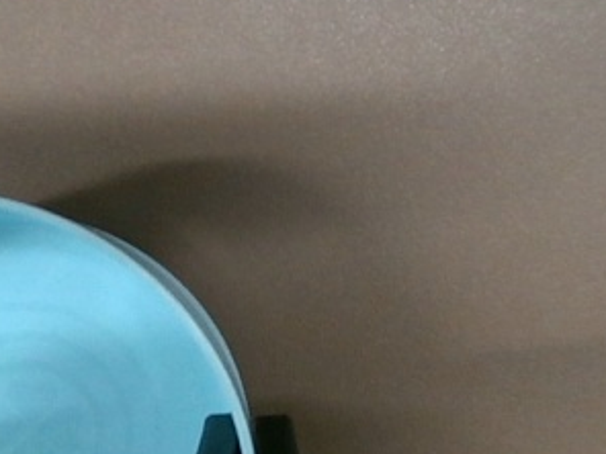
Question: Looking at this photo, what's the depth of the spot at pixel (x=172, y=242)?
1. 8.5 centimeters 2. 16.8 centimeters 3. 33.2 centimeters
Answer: 2

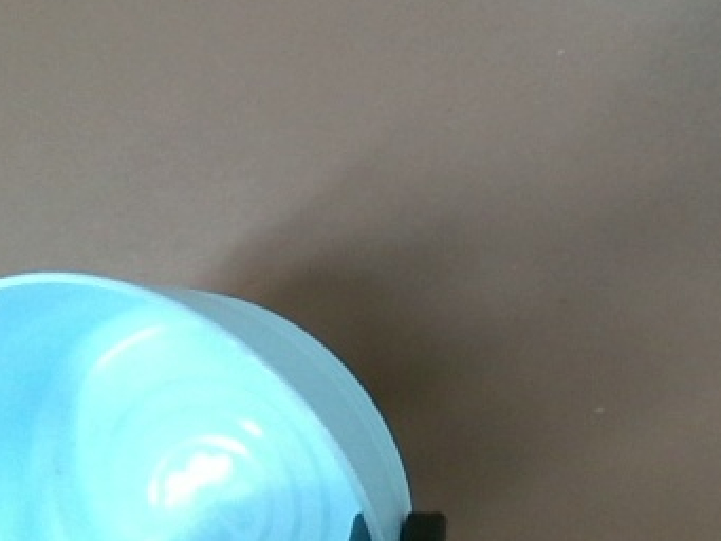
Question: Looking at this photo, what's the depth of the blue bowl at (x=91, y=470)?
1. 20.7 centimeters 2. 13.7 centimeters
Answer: 1

